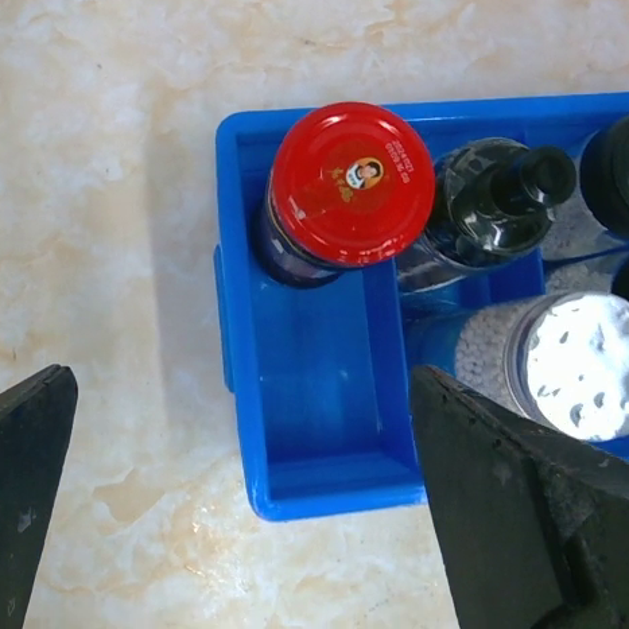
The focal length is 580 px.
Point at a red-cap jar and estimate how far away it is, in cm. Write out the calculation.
Location: (350, 191)
Opposite edges: (271, 173), (423, 227)
Size in the image = √((423 − 271)² + (227 − 173)²) = 161 px
True size ≈ 6.4 cm
Distance = focal length × true size ÷ size in the image = 580 × 6.4 ÷ 161 = 23.1 cm
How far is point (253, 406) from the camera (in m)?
0.278
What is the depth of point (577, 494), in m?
0.076
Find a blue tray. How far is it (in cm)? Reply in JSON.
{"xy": [315, 367], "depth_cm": 36.4}
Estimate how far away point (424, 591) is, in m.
0.363
